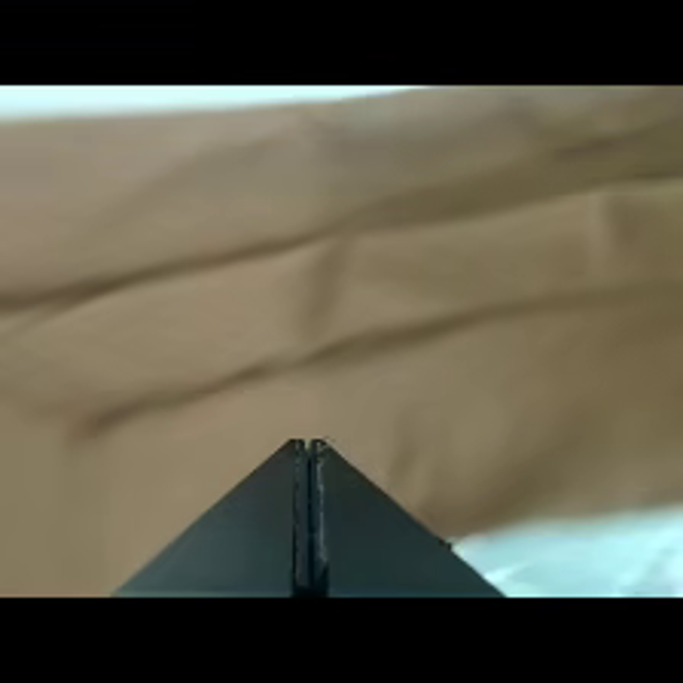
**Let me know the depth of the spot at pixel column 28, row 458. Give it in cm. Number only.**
22.9

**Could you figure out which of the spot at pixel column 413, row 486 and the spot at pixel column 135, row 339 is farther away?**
spot at pixel column 413, row 486

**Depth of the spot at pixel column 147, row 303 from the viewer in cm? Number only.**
24.9

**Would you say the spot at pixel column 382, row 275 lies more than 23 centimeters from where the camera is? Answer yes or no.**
Yes.

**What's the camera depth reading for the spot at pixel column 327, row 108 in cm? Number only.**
28.8

